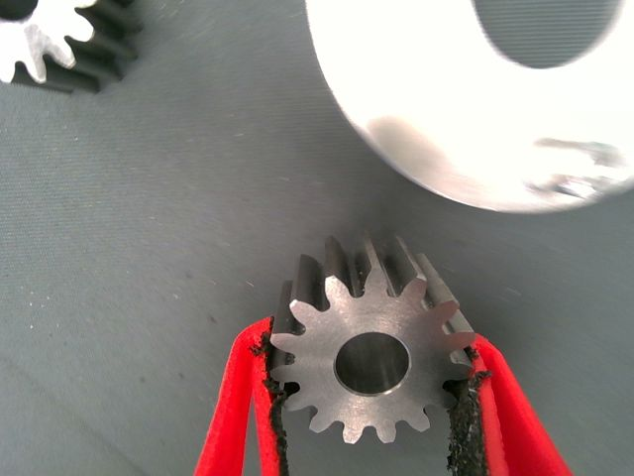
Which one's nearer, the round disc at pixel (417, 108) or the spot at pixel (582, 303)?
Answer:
the round disc at pixel (417, 108)
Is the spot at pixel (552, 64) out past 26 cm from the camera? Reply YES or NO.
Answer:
NO
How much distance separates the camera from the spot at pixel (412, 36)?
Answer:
11.5 cm
